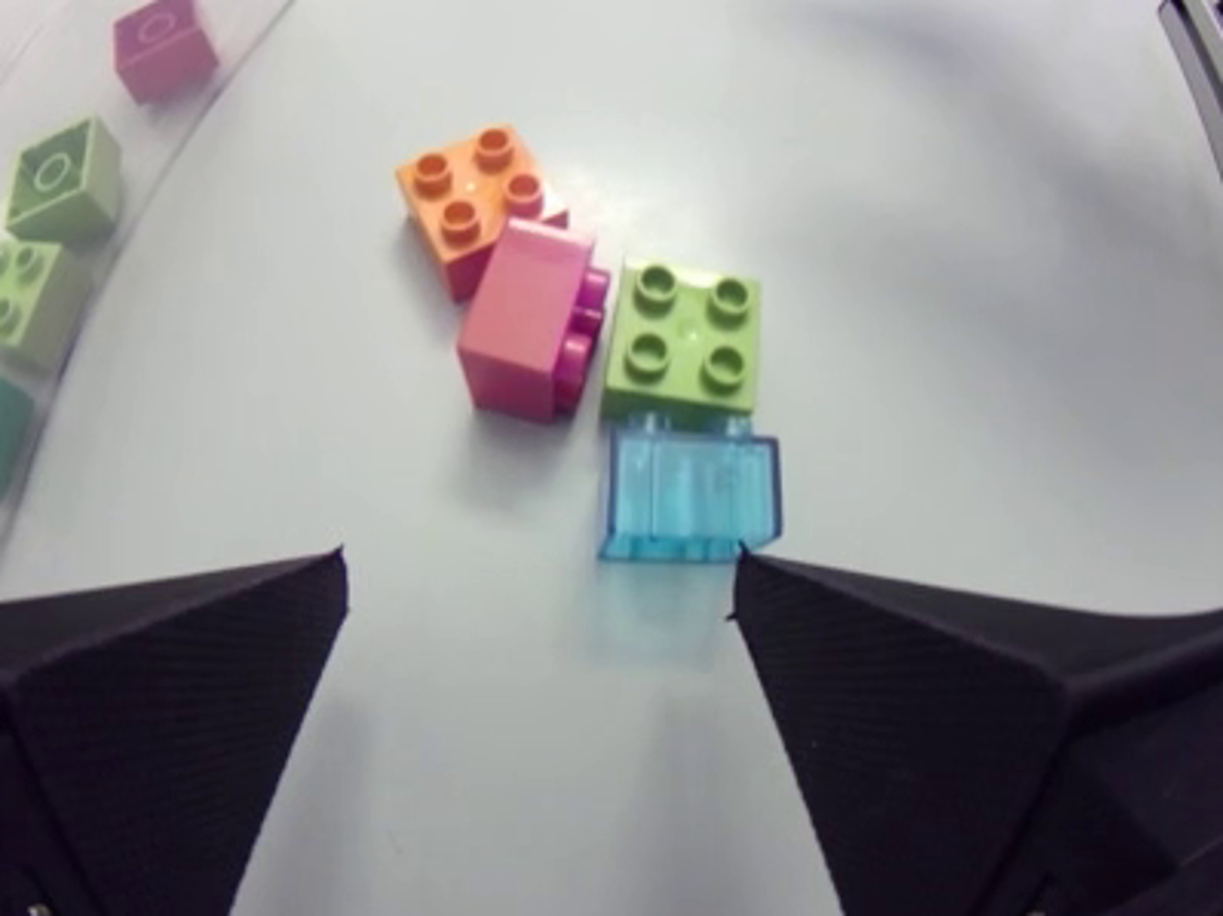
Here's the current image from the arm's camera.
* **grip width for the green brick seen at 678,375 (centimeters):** 3
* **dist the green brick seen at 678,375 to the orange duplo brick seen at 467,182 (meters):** 0.07
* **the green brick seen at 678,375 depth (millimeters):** 143
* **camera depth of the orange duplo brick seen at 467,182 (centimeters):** 16
